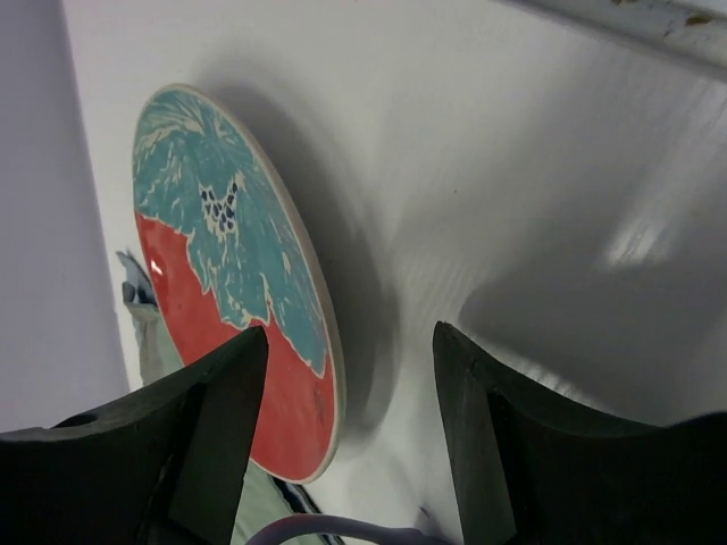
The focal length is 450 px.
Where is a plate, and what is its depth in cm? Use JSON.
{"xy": [233, 266], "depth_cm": 24.9}
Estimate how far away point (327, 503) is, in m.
0.29
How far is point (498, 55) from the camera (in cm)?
12.1
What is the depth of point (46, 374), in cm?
62.5
